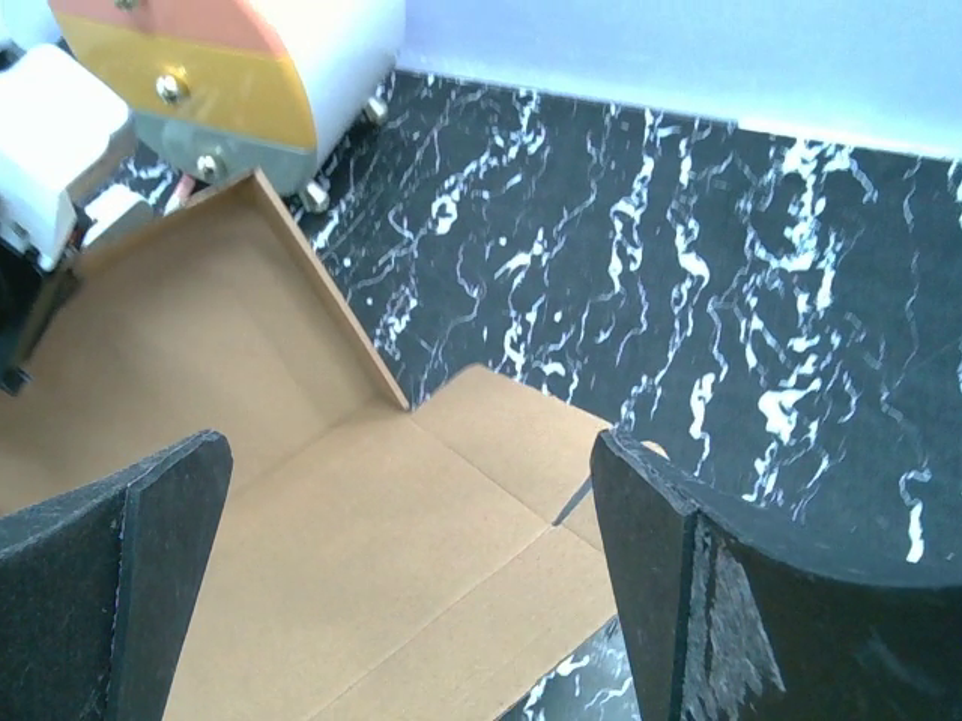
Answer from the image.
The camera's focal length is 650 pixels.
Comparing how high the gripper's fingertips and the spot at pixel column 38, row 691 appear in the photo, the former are higher.
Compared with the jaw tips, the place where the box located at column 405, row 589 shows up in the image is lower.
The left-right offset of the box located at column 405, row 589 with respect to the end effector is 0.010 metres left.
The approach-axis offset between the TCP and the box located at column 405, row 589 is 0.052 metres.
